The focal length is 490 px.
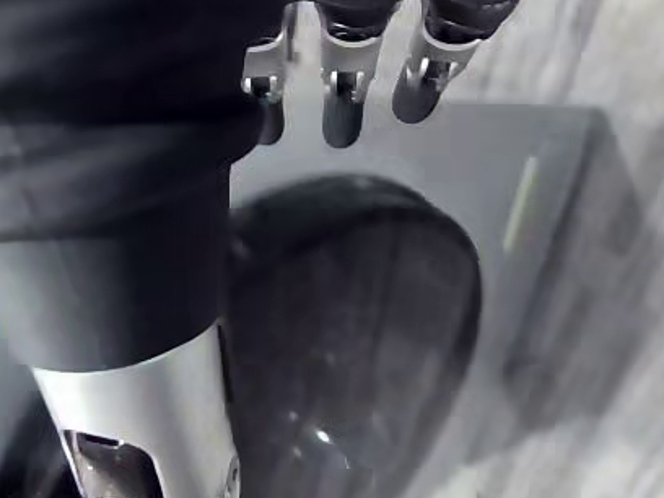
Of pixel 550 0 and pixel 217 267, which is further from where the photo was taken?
pixel 550 0

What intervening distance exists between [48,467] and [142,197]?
214 millimetres

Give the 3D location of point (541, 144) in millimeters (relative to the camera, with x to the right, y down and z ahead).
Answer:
(204, -104, 528)

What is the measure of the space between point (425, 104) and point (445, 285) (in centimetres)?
26.6

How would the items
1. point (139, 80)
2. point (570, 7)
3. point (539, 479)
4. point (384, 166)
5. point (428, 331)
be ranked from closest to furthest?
1. point (139, 80)
2. point (384, 166)
3. point (428, 331)
4. point (570, 7)
5. point (539, 479)

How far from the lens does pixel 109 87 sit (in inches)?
1.78

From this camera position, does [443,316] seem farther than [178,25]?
Yes

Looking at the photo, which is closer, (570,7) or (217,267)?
(217,267)

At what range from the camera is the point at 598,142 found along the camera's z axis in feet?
1.95

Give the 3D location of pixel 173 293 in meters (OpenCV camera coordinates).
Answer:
(-0.019, 0.005, 0.057)

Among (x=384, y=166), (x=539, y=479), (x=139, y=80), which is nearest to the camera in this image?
(x=139, y=80)

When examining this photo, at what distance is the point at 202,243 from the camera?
59 millimetres

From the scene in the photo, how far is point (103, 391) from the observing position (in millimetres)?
57

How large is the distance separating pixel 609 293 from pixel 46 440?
0.61 metres

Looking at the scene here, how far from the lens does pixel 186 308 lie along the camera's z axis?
0.194ft

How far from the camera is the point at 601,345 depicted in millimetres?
638

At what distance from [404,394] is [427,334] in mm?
59

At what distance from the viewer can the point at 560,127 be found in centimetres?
55.3

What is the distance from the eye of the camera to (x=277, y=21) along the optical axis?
0.201ft

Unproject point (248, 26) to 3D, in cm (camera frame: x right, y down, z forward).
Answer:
(-1.0, -2.6, 5.6)

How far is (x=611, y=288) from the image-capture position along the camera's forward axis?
0.62 meters

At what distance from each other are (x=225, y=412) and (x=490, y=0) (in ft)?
0.30

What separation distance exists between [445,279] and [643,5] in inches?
14.29
